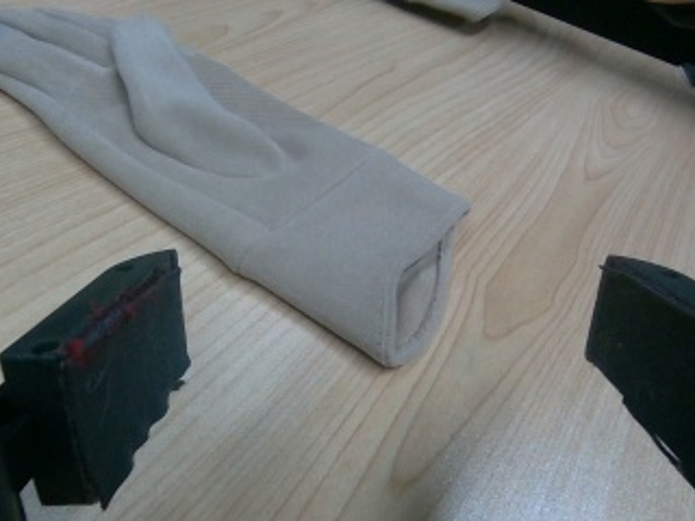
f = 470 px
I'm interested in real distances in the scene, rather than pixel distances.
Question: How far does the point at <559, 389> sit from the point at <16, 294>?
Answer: Estimated: 16.3 cm.

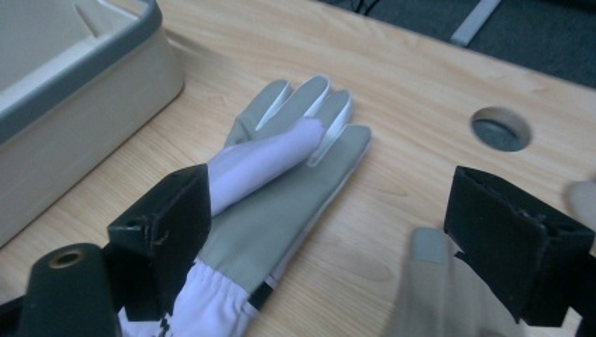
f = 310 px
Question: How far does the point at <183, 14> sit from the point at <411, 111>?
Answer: Estimated: 30.7 cm.

